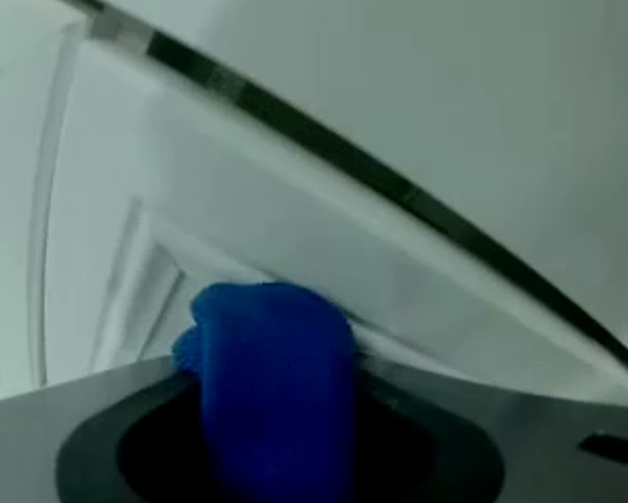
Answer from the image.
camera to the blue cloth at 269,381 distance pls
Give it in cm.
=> 7.9 centimetres
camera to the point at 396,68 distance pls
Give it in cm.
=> 6.1 centimetres
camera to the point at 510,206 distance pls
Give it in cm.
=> 7.9 centimetres
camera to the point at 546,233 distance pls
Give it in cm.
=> 8.4 centimetres
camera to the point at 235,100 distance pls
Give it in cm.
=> 7.2 centimetres
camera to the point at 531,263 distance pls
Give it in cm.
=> 9.0 centimetres
